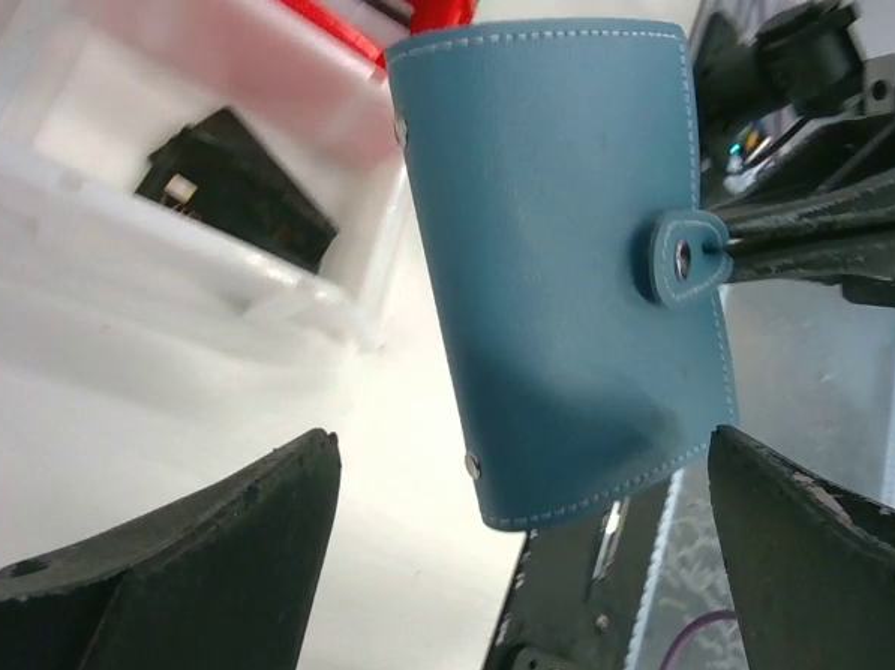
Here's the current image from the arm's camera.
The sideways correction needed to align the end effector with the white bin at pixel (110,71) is 20 cm to the left.
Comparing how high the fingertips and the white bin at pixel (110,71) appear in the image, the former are lower.
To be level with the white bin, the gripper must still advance 22 cm.
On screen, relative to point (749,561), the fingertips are higher.
